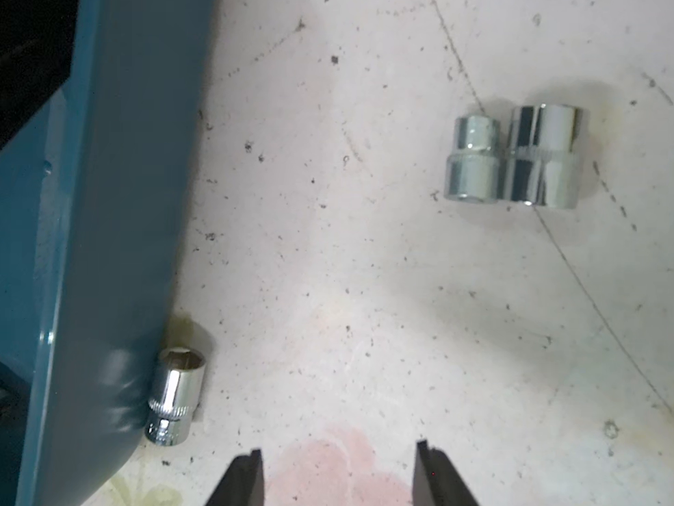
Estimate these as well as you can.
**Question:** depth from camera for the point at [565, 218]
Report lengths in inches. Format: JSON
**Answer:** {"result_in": 5.4}

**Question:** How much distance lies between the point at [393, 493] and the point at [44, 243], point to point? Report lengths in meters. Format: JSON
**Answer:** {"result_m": 0.168}

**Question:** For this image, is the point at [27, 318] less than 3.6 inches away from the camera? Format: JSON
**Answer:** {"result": false}

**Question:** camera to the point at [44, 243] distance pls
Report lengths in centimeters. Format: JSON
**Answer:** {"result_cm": 19.5}

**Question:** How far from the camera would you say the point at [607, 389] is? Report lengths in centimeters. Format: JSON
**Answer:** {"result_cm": 14.0}

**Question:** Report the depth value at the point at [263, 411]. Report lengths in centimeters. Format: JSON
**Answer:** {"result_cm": 17.6}

